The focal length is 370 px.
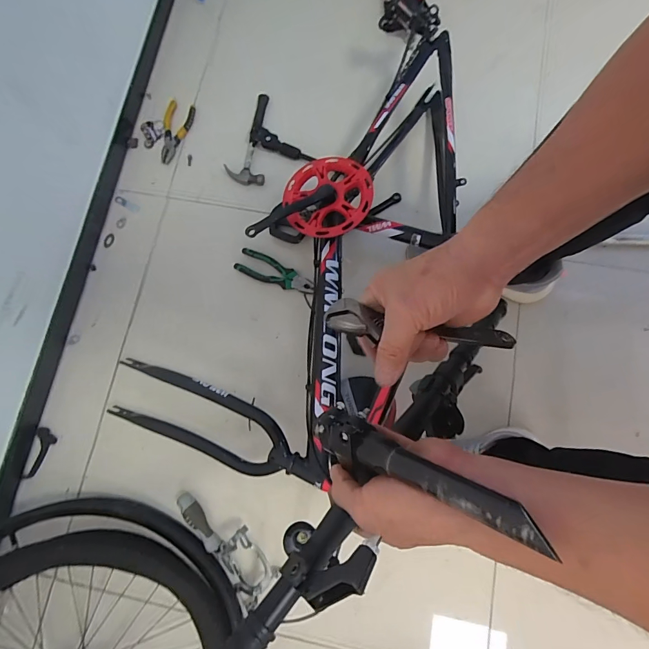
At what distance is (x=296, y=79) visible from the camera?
1.137 meters

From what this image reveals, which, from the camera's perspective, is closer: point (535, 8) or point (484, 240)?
point (484, 240)

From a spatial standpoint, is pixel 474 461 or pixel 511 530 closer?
pixel 511 530

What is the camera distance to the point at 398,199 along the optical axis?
2.681ft

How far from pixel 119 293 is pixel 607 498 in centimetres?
82.8

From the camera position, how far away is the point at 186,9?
84.5 centimetres

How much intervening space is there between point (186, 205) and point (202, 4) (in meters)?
0.494

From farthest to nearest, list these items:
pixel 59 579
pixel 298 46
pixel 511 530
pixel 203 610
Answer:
1. pixel 298 46
2. pixel 59 579
3. pixel 203 610
4. pixel 511 530

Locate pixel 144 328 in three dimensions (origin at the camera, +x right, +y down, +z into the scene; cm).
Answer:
(-37.3, 0.7, 76.5)

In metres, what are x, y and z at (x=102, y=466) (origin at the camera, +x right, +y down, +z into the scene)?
(-0.417, 0.267, 0.696)

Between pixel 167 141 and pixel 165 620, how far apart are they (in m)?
0.950

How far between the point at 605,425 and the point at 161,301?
981 millimetres

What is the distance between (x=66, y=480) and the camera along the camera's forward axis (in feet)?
2.325

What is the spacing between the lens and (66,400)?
73.6cm

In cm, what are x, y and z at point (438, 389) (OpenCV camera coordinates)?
(12.8, 7.3, 41.5)

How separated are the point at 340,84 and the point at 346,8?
10.87 inches

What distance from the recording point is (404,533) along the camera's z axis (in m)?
0.264

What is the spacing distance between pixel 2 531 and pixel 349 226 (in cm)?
78.8

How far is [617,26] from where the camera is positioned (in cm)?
90.1

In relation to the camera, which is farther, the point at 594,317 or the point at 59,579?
the point at 594,317

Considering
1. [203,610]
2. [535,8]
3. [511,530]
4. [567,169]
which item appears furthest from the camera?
[535,8]

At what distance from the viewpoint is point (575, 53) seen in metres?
0.930

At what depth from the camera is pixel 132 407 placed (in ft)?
2.416
